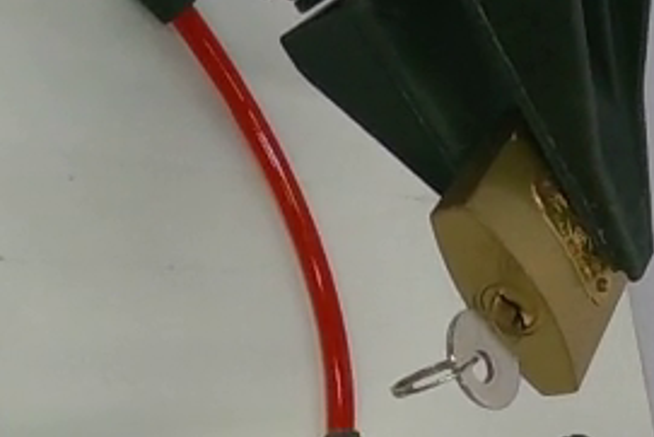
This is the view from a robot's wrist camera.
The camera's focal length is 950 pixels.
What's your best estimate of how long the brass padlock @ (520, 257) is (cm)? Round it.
5

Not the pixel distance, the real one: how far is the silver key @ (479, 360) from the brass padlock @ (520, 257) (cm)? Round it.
2

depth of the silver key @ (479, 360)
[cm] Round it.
18

